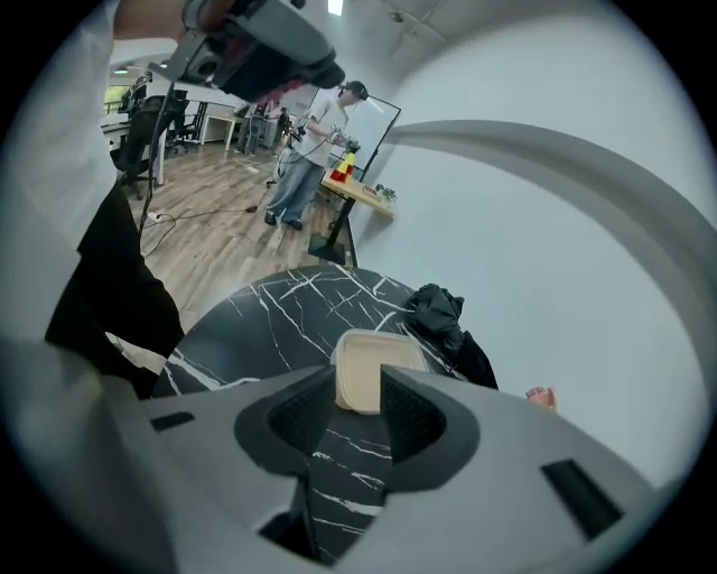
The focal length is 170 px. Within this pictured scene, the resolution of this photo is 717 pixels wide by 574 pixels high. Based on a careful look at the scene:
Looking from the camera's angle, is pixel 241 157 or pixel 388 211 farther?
pixel 241 157

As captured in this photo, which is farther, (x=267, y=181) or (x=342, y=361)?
(x=267, y=181)

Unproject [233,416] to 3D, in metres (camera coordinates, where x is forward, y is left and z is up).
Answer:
(0.039, 0.040, -0.043)

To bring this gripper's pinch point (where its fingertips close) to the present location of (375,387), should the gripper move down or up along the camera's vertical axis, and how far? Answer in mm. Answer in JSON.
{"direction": "down", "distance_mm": 113}

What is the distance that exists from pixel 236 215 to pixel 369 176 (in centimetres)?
189.2

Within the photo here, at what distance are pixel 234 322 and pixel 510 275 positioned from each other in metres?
0.778

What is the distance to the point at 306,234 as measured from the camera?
1811mm

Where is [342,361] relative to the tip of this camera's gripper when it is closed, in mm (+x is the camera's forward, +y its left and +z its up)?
(117, 14, -57)

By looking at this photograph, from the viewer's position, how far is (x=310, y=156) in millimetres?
1292

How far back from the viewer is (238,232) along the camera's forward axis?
1314 mm

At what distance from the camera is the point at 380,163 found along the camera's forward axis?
2054 mm

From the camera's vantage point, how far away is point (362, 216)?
2022 mm

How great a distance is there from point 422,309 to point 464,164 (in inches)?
37.67

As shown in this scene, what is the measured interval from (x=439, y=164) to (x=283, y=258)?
4.675ft

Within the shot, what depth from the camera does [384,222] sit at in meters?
1.462

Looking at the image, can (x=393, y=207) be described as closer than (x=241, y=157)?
Yes

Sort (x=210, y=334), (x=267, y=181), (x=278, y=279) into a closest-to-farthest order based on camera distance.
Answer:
1. (x=210, y=334)
2. (x=278, y=279)
3. (x=267, y=181)

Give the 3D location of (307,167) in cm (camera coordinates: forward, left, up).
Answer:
(136.2, 46.4, 108.0)

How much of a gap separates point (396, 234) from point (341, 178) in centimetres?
61.4

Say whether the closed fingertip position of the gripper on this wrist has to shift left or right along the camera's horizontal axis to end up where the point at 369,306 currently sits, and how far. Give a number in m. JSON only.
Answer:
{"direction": "right", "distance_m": 0.034}

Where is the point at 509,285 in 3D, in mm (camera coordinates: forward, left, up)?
(476, -535, -7)

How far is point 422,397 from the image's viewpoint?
0.067 m

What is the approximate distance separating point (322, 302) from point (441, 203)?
3.090 ft

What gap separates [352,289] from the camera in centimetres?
39.9

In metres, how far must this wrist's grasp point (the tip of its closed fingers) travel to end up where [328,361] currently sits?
0.163

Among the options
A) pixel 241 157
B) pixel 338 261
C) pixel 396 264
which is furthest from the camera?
pixel 241 157

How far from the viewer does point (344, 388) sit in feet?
0.637
